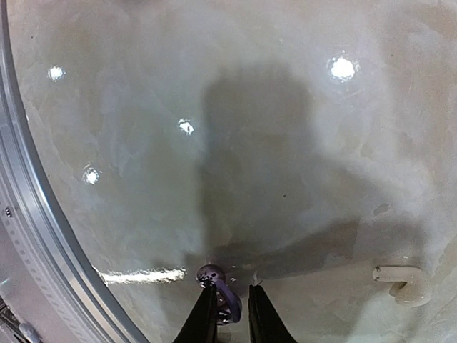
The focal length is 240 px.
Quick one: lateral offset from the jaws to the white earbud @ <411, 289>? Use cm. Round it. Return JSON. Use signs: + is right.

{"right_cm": 8}

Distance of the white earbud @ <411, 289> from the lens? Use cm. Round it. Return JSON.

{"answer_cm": 8}

